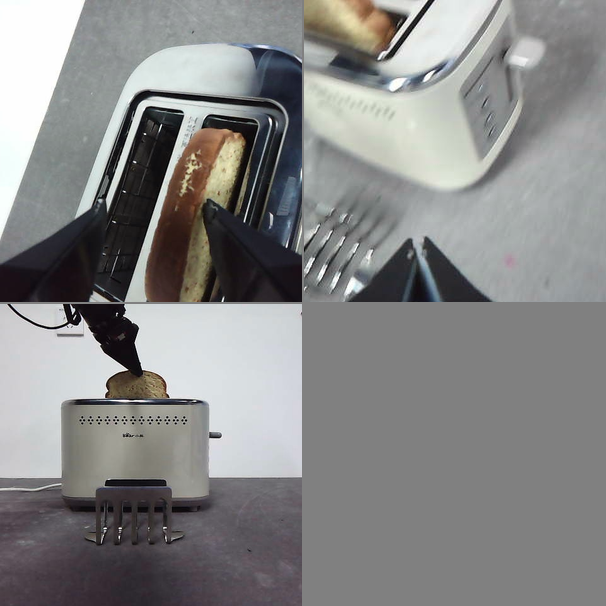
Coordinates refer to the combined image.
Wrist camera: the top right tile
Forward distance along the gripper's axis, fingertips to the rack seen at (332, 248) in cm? 27.6 centimetres
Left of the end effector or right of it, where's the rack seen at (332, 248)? left
